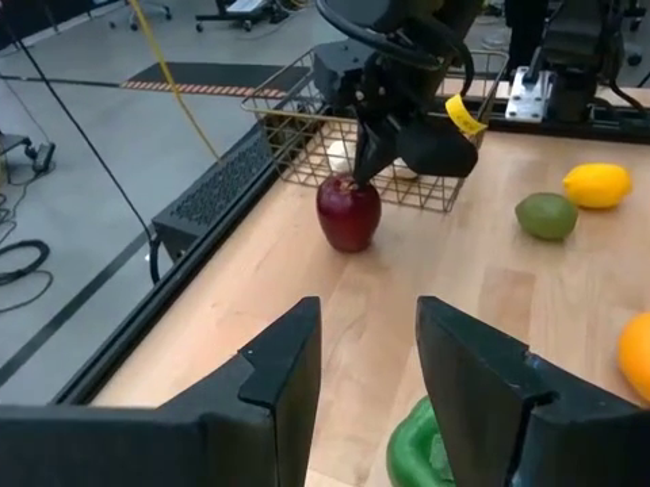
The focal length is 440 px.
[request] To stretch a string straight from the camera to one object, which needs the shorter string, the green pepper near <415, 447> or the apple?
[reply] the green pepper
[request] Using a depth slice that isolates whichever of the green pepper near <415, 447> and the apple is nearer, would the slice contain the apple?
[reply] no
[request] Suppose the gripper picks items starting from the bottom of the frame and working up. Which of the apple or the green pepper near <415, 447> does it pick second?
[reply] the apple
